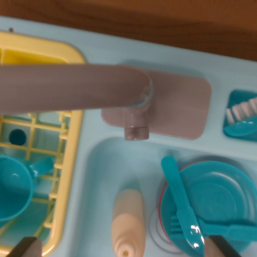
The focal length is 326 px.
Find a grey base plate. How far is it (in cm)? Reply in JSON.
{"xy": [180, 107], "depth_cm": 26.0}
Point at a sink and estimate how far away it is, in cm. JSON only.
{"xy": [97, 176], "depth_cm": 33.6}
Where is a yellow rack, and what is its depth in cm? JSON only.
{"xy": [65, 176], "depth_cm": 27.2}
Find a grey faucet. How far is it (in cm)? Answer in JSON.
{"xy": [46, 88], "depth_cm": 11.1}
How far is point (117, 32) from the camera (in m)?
0.38
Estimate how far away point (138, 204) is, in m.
0.30
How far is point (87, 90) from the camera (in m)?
0.12
